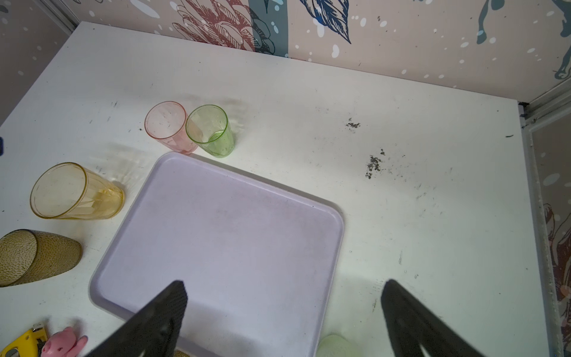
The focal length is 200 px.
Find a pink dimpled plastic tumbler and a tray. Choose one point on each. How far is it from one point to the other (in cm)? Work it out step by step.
Pink dimpled plastic tumbler: pixel (165, 119), depth ≈ 38.7 cm
Tray: pixel (215, 229), depth ≈ 36.3 cm
Offset in the image plane ≈ 21.9 cm
Depth offset = 38.7 − 36.3 = 2.4 cm
Total distance = √(offset in the image plane² + depth offset²) = √(21.9² + 2.4²) = 22.0 cm
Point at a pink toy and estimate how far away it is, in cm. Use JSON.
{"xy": [62, 345], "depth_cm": 29.6}
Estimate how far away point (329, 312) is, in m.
0.320
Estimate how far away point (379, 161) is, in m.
0.397
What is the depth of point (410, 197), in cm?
37.3
